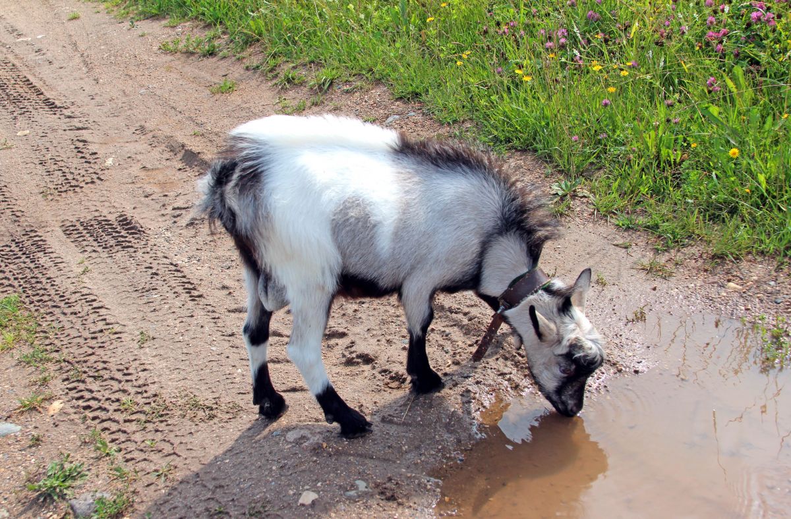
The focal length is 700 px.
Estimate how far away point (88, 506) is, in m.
3.123
